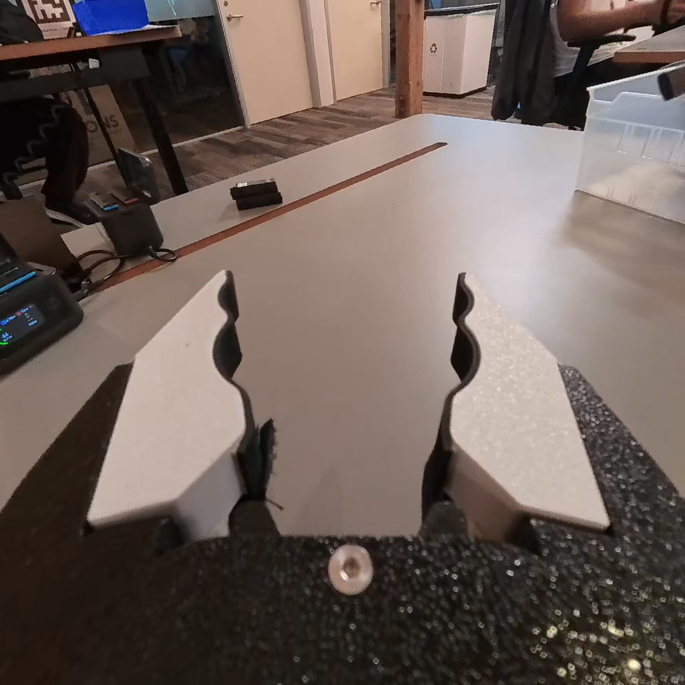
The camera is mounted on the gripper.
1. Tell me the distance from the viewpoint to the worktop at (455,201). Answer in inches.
16.5
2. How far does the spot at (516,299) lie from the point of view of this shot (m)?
0.283
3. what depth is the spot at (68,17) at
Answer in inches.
68.1
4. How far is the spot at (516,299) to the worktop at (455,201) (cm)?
18.9
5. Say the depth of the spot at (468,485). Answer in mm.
72
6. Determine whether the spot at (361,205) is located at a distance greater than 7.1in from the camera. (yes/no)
Yes.
